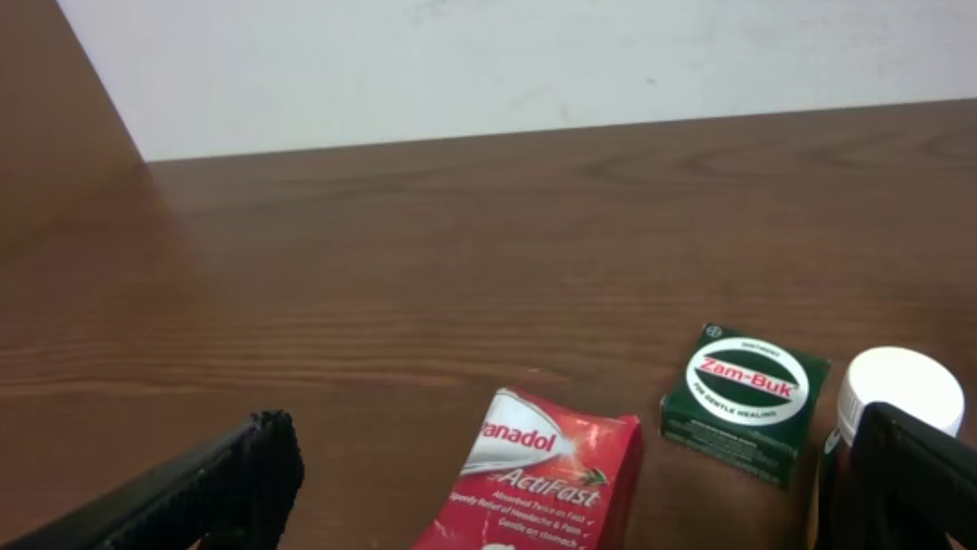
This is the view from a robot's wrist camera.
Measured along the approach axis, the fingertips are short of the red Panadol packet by 9cm.
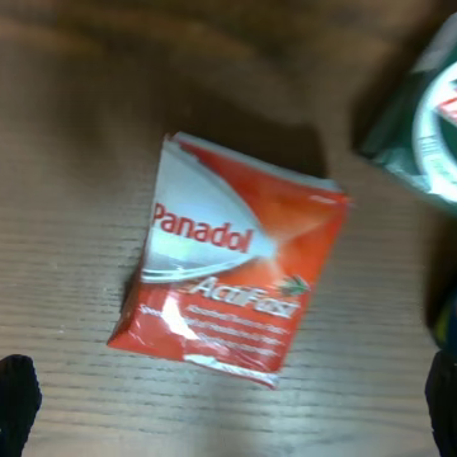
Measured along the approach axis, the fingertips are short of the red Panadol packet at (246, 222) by 6cm.
